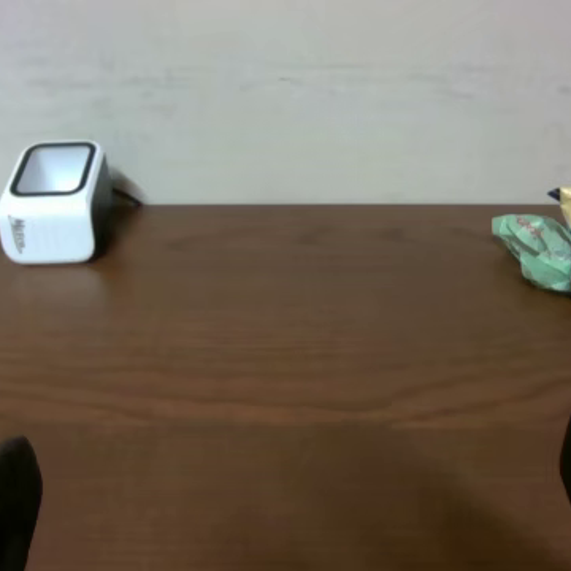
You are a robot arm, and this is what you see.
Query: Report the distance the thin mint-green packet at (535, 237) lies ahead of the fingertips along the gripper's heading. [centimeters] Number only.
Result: 37.3
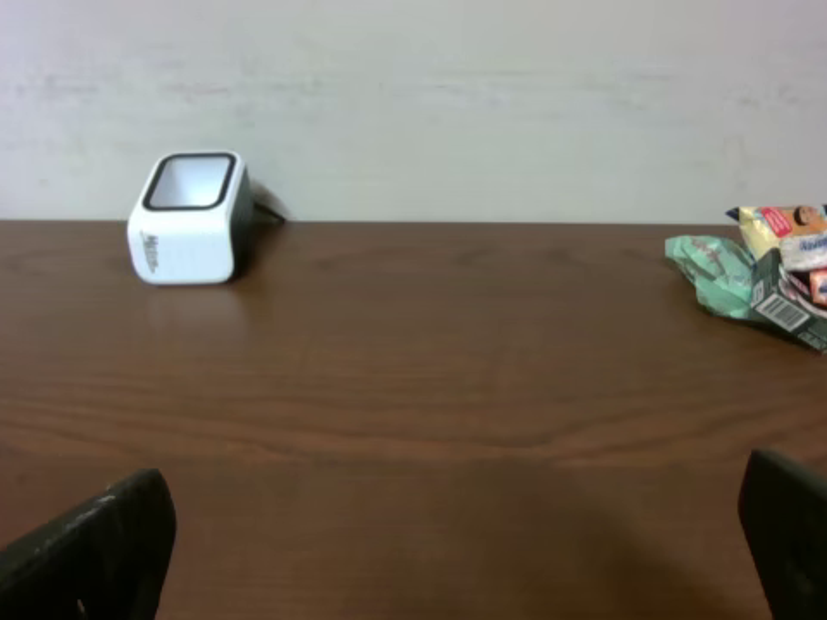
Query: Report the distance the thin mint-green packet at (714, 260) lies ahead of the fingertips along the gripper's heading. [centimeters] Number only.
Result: 37.1
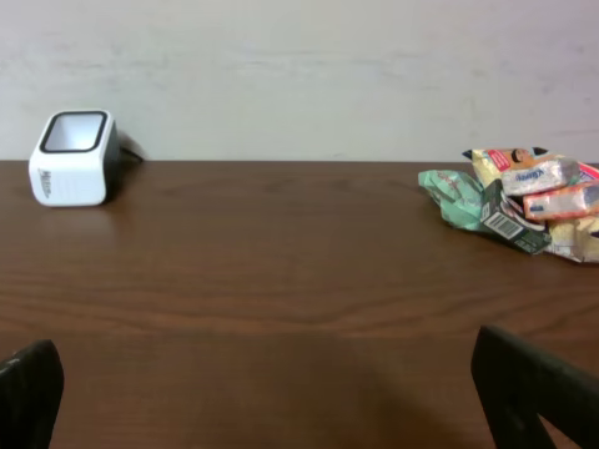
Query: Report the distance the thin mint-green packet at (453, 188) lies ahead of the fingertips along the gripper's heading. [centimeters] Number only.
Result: 37.0
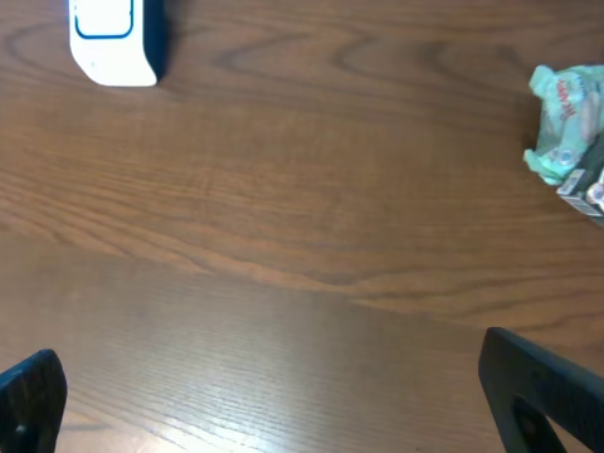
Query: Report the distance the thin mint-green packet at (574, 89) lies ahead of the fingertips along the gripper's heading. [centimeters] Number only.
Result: 30.9
